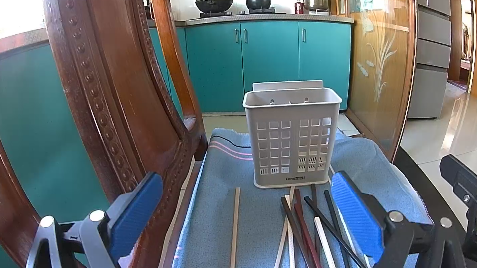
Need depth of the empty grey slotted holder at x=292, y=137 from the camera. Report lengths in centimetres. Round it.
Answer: 31
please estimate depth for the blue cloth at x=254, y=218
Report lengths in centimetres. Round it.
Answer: 29
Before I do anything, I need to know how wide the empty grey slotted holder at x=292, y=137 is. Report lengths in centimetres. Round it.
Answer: 13
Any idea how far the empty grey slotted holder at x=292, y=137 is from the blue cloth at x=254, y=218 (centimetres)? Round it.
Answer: 14
